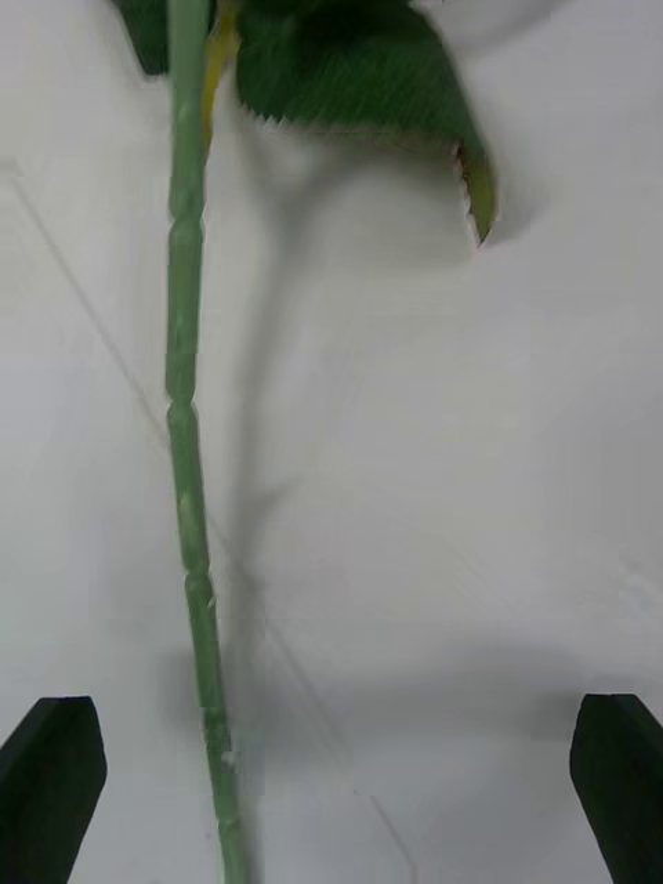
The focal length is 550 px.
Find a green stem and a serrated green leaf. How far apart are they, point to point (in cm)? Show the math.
Green stem: at (206, 645), depth ≈ 11.8 cm
Serrated green leaf: at (380, 69), depth ≈ 7.6 cm
Gap across the image ≈ 10.3 cm
Depth gap = 11.8 − 7.6 = 4.2 cm
Distance = √(gap across the image² + depth gap²) = √(10.3² + 4.2²) = 11.1 cm
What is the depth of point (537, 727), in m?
0.109
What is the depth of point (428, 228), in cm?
9.3
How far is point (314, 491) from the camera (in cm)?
10.7
